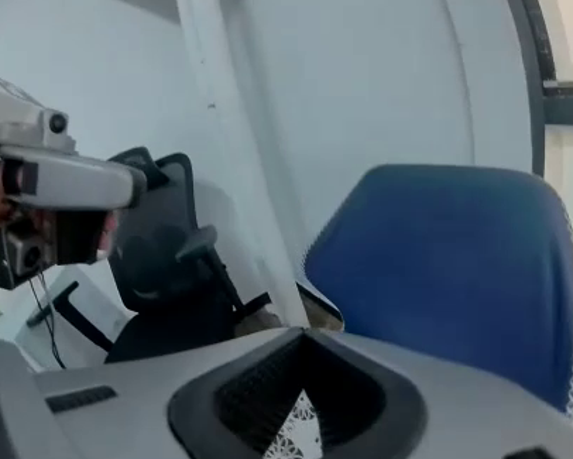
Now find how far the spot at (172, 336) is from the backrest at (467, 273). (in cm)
Close to 81.3 centimetres.
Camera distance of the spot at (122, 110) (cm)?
Somewhere near 79.3 centimetres.
